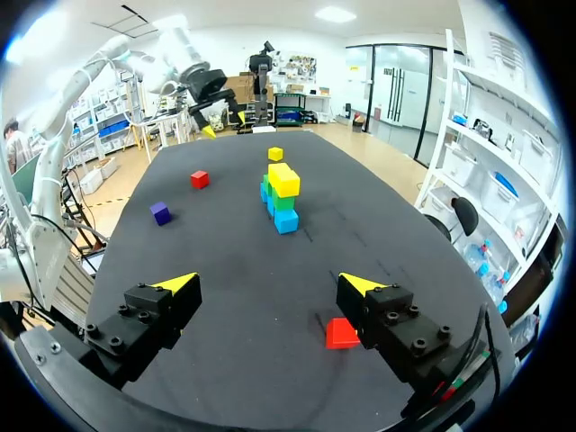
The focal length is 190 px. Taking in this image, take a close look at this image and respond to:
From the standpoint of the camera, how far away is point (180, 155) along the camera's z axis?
59.5 centimetres

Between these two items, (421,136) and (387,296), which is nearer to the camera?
(387,296)

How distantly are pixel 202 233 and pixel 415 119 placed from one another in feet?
13.22

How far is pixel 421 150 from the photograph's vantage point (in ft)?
8.77

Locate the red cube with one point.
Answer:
(342,332)

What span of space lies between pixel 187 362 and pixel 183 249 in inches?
6.89

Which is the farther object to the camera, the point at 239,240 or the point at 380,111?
the point at 380,111

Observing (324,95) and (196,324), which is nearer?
(196,324)

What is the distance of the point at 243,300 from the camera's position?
0.21 meters

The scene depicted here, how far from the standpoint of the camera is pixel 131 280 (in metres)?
0.21

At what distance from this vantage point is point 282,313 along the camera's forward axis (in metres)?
0.20

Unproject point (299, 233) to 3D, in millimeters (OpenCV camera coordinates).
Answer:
(38, 38, 310)

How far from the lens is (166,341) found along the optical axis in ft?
0.18

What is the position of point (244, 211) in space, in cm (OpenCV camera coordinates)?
(-5.9, 0.3, 35.1)

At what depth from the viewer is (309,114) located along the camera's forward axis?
4143mm

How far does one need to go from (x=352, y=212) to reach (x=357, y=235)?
63 mm

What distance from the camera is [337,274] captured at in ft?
0.80

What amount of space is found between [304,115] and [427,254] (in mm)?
4538
